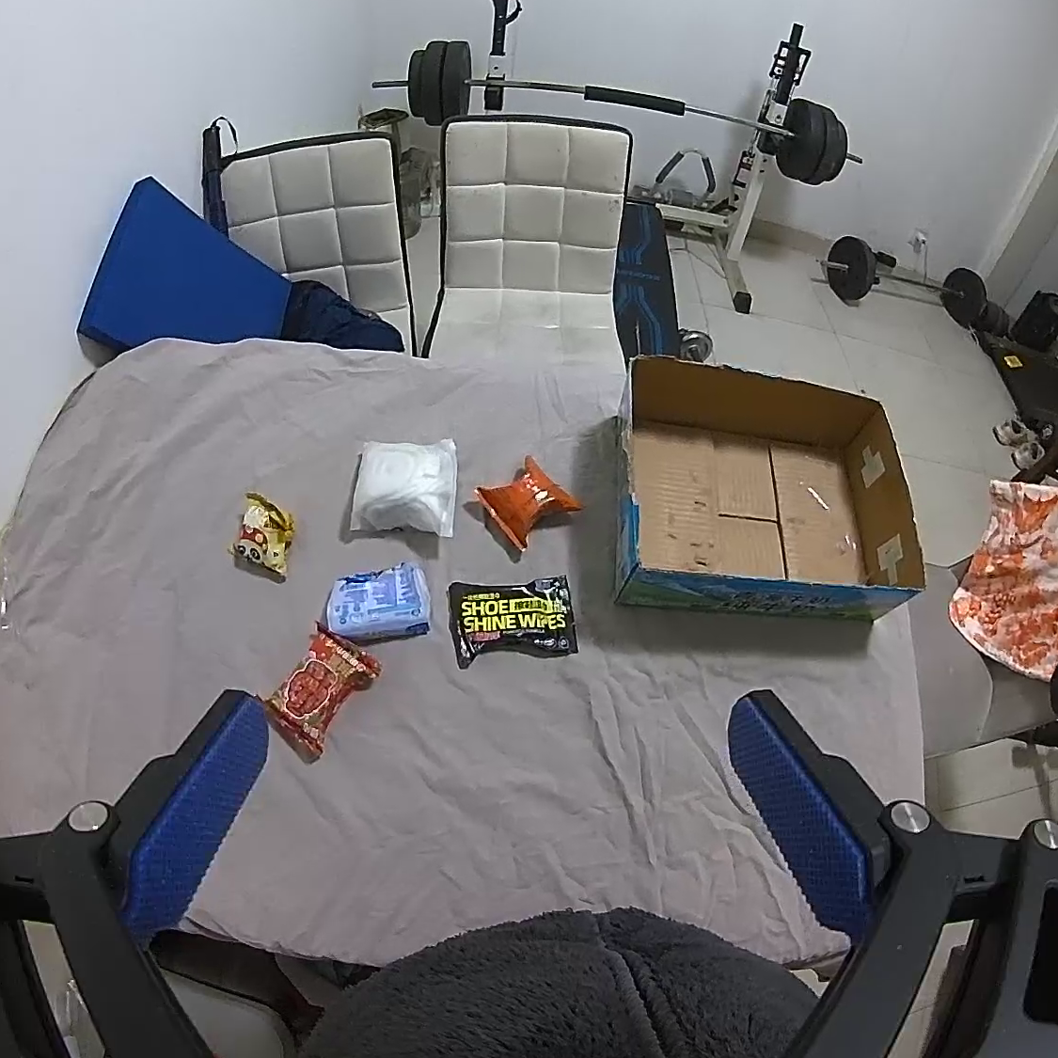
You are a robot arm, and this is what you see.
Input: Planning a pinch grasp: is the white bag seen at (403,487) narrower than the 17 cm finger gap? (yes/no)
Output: Yes
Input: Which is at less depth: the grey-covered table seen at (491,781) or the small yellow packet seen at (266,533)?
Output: The grey-covered table
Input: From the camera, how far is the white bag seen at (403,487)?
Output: 62.5 cm
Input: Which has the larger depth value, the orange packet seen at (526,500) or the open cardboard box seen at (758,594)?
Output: The orange packet
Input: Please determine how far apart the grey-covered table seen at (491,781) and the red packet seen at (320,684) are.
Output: 19.7 cm
